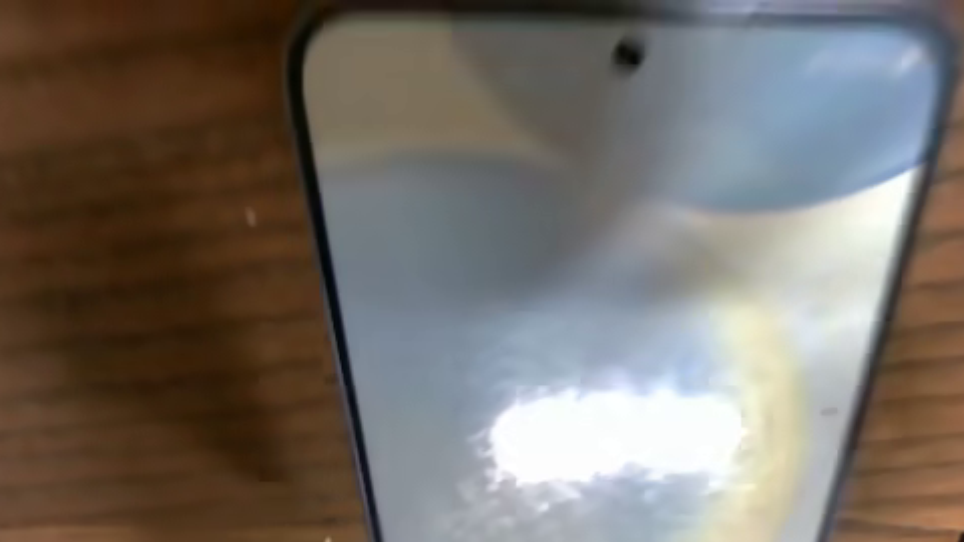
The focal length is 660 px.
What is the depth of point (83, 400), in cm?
9.6
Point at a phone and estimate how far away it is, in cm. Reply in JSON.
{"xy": [613, 183], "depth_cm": 8.3}
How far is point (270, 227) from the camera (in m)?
0.09
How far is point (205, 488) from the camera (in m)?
0.11
